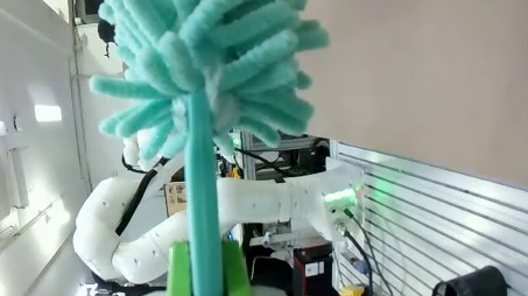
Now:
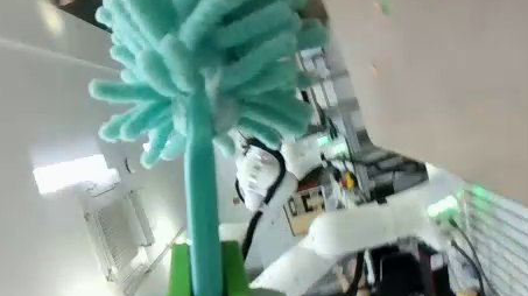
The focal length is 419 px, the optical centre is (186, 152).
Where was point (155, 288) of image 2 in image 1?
[23, 252]
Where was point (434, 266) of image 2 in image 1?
[308, 273]
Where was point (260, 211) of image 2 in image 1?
[152, 171]
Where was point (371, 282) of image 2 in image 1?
hidden
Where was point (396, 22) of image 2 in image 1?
out of view
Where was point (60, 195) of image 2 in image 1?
out of view
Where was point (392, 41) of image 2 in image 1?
[327, 18]
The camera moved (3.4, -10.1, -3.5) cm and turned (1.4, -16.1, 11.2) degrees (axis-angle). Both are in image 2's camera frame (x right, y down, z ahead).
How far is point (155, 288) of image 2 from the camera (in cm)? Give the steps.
Same point in image 1: (23, 252)
Lens distortion: too large to triangulate
Depth by eye ~ 363.0 cm
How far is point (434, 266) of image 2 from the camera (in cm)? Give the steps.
Same point in image 1: (308, 273)
Lens distortion: too large to triangulate
Depth by eye ~ 191.0 cm
